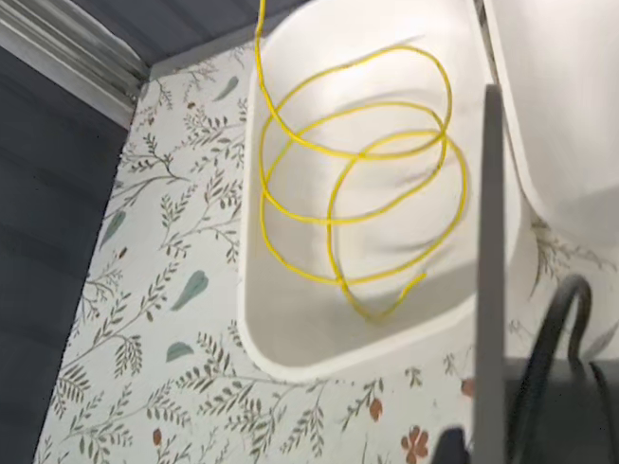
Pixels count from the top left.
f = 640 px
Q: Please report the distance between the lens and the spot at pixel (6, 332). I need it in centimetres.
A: The spot at pixel (6, 332) sits about 59.0 cm away.
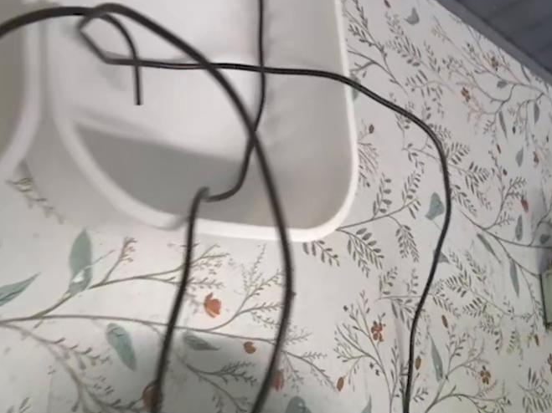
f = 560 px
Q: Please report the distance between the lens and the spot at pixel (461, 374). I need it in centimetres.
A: The spot at pixel (461, 374) sits about 43.5 cm away.
